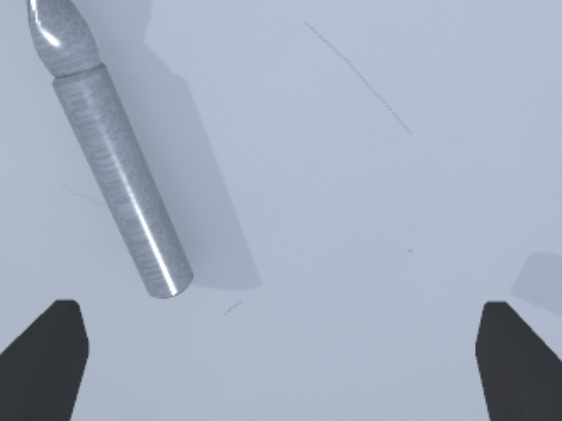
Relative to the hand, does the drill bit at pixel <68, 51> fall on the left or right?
The answer is left.
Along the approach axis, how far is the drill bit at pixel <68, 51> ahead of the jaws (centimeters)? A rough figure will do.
That'd be 4 cm.
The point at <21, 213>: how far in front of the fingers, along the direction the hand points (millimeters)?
Something like 46 mm.
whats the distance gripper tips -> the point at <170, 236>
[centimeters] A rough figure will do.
Estimated at 5 cm.
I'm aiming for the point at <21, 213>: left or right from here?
Left for the point at <21, 213>.
